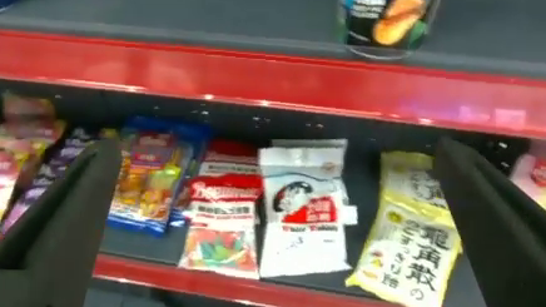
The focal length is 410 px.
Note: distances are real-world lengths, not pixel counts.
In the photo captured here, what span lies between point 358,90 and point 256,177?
0.414m

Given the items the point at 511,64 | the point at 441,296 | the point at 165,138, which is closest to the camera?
the point at 511,64

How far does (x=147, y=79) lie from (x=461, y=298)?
55.4 centimetres

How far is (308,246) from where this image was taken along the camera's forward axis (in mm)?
639

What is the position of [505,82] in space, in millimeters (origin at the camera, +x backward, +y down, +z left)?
(-300, -49, -161)

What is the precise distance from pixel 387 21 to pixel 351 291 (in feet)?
1.455

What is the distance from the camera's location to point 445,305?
615 mm

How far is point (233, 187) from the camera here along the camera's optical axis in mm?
682

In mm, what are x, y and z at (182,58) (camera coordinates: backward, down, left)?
(-316, -73, 71)

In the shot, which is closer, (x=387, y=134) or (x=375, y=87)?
(x=375, y=87)

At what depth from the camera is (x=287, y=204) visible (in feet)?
2.183

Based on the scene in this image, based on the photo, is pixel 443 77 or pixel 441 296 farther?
pixel 441 296

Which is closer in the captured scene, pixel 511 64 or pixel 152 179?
pixel 511 64

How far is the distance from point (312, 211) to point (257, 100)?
0.372 m

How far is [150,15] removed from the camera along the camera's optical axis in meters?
0.339

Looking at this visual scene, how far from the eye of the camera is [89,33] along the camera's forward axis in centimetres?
32.4

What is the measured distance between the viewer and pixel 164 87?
32.6cm

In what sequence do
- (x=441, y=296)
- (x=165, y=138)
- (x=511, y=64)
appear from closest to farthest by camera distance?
(x=511, y=64) → (x=441, y=296) → (x=165, y=138)

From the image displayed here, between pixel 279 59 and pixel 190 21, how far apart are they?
0.274 ft

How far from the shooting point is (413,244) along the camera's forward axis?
2.124 ft

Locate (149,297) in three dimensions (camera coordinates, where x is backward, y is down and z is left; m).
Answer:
(-0.991, 0.358, 0.307)

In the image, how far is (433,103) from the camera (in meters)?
0.307

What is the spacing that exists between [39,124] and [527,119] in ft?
2.758
